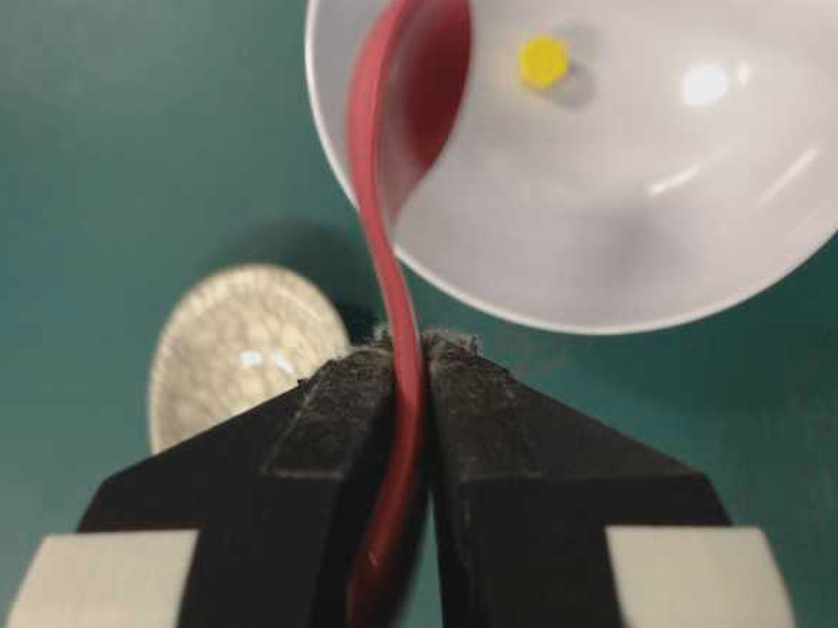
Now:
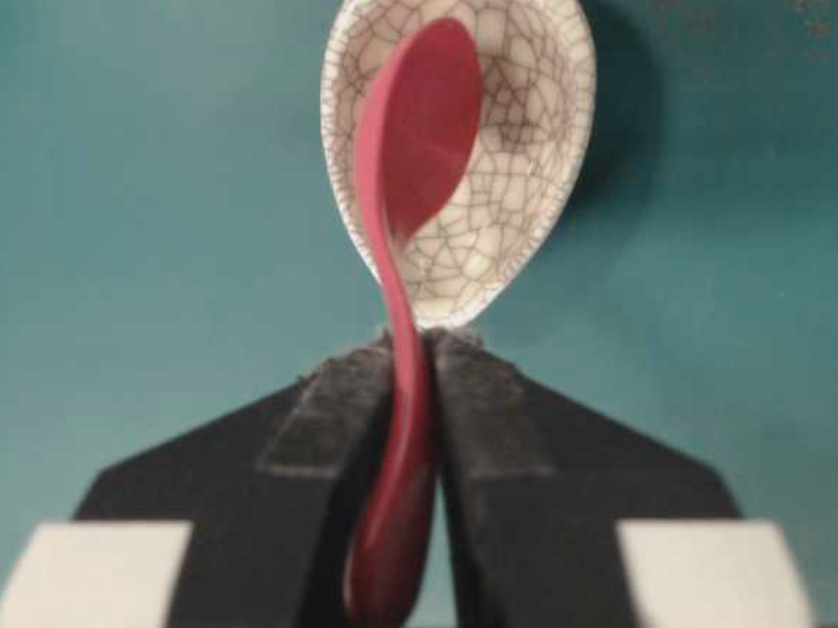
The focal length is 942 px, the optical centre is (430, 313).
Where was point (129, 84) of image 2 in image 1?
[15, 312]
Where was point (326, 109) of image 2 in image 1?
[159, 378]
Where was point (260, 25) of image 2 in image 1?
[125, 288]
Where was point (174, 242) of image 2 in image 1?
[31, 441]
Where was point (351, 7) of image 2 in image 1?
[187, 310]
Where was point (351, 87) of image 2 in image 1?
[181, 363]
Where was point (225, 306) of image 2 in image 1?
[64, 497]
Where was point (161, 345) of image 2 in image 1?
[7, 520]
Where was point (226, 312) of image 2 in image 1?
[64, 502]
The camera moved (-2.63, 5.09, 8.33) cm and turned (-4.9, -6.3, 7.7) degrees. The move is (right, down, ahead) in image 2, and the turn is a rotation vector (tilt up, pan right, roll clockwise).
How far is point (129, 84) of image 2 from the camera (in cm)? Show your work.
In image 1: (15, 312)
Lens distortion: small
With the camera's turn undone = (15, 312) rotated by (4.9, 6.3, -7.7) degrees = (131, 280)
Disparity in y = 280 - 84 = 196 px
Pixels from centre = 280 - 313 = -33 px
Depth = (focal length * move down - pixels from centre * move ahead) / disparity = (942 * 5.09 - (-33) * 8.33) / 196 = (4794.78 - (-274.89)) / 196 = 5069.67 / 196 = 25.9 cm
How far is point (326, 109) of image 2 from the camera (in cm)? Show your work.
In image 1: (159, 378)
Lens distortion: small
With the camera's turn undone = (159, 378) rotated by (4.9, 6.3, -7.7) degrees = (274, 325)
Disparity in y = 325 - 109 = 216 px
Pixels from centre = 325 - 313 = 12 px
Depth = (focal length * move down - pixels from centre * move ahead) / disparity = (942 * 5.09 - 12 * 8.33) / 216 = (4794.78 - 99.96) / 216 = 4694.82 / 216 = 21.7 cm
